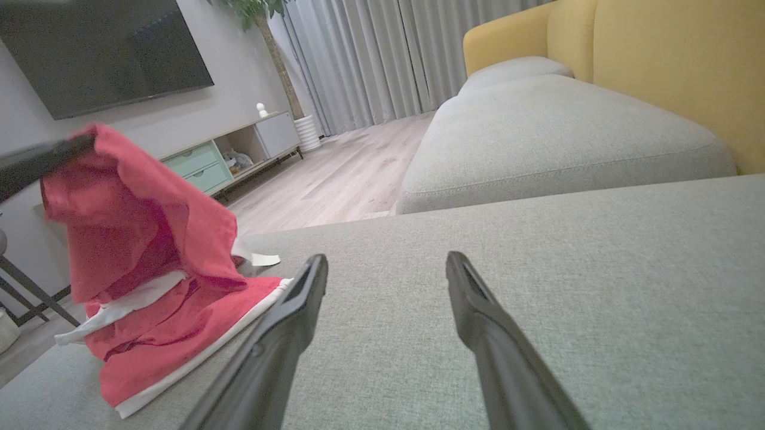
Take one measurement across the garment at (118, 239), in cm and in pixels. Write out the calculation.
True size ≈ 18.7 cm
Edges: (63, 166), (203, 352)
Apparent size = √((203 − 63)² + (352 − 166)²) = 233 px
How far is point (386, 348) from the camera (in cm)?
20.0
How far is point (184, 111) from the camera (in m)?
2.264
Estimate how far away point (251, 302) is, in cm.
27.4
